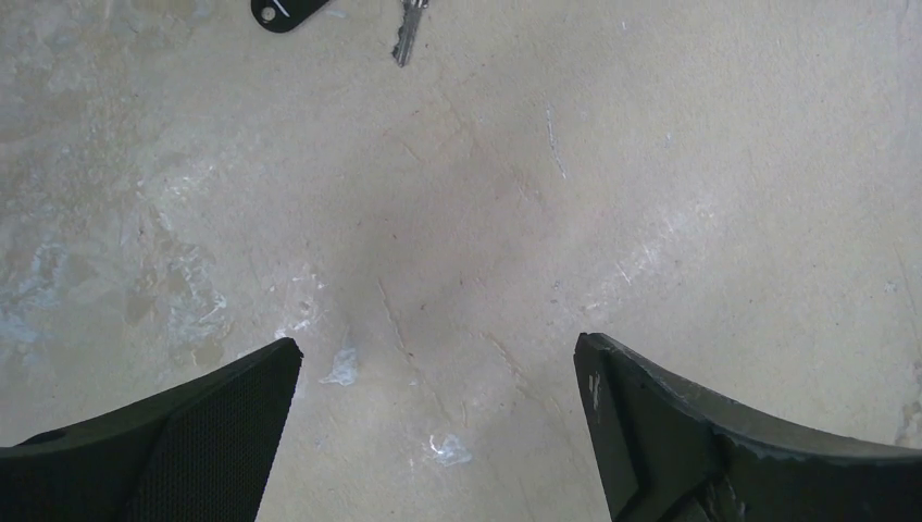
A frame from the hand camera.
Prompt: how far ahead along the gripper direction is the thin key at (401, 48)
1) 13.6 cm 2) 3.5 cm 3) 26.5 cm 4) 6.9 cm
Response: 1

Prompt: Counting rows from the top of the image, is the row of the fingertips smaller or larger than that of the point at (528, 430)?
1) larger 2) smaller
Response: 2

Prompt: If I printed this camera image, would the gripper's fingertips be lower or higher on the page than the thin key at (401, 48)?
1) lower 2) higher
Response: 1

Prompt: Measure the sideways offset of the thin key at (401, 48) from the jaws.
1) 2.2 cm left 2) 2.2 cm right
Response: 1

